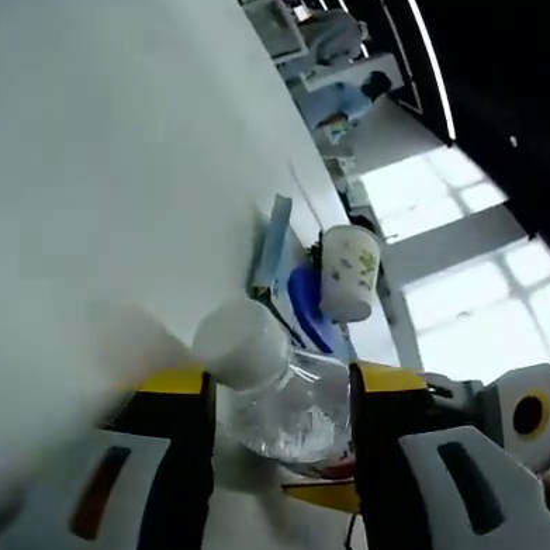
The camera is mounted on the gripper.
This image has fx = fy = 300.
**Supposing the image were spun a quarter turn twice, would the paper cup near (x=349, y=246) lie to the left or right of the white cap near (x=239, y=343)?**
left

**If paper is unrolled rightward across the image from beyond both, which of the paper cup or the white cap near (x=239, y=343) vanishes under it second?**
the paper cup

